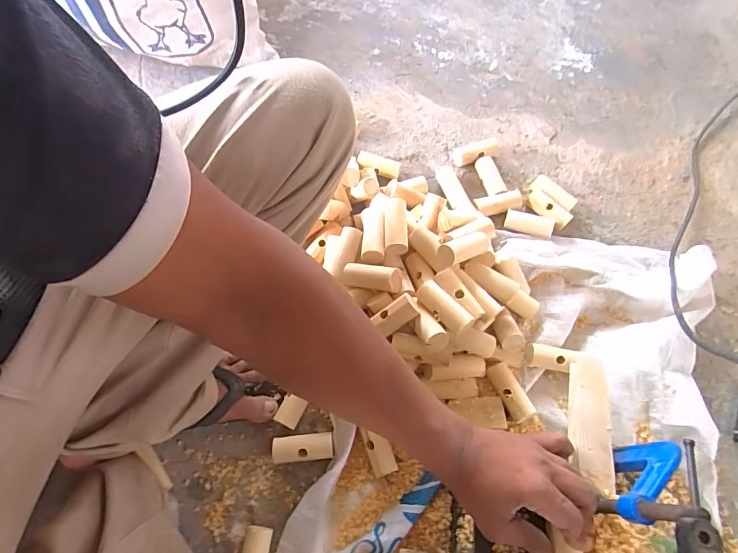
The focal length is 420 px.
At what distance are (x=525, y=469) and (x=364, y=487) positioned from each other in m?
0.240

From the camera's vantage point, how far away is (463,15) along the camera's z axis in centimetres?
93.4

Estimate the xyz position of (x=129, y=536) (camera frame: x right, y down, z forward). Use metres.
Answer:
(-0.240, 0.261, 0.425)

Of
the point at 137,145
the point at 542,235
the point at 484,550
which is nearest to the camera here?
the point at 137,145

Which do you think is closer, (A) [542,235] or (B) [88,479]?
(B) [88,479]

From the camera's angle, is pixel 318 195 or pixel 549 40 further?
pixel 549 40

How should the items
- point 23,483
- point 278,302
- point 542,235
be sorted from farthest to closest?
point 542,235 → point 23,483 → point 278,302

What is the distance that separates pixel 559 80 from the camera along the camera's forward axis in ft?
2.762

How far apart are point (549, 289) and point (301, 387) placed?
0.457m

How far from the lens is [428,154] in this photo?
29.90 inches

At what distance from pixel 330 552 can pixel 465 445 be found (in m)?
0.242

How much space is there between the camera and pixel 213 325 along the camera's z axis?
0.246 m

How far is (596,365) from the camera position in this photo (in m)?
0.442

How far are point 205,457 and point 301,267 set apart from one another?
15.91 inches

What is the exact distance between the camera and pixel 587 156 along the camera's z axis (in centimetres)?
75.3

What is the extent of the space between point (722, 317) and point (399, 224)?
0.498m

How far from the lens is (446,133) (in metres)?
0.784

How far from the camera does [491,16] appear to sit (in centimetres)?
93.6

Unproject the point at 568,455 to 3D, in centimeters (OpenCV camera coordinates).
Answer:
(18.5, 16.7, 39.4)

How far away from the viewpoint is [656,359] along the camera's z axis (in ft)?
1.773

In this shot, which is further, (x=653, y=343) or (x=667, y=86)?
(x=667, y=86)

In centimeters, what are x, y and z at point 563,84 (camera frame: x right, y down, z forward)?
(38.4, -38.0, 83.9)

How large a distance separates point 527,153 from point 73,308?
0.715 m
